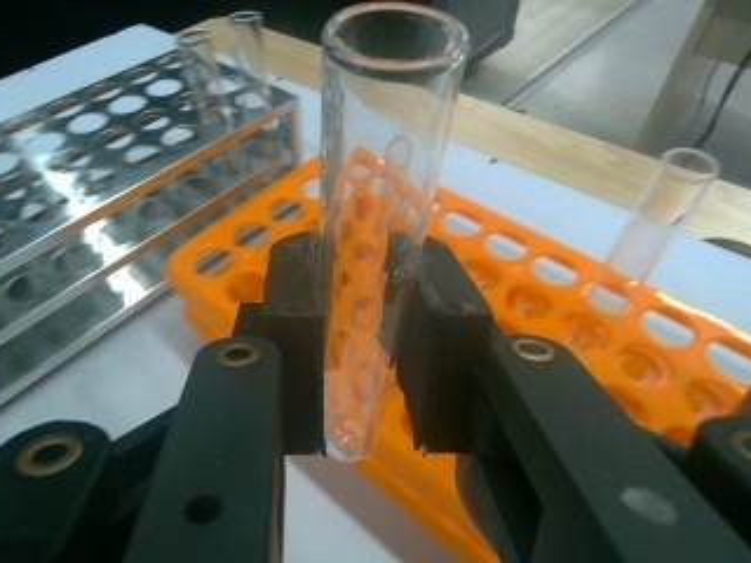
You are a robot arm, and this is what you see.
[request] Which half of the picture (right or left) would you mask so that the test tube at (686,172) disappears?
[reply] right
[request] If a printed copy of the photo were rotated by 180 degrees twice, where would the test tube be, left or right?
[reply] right
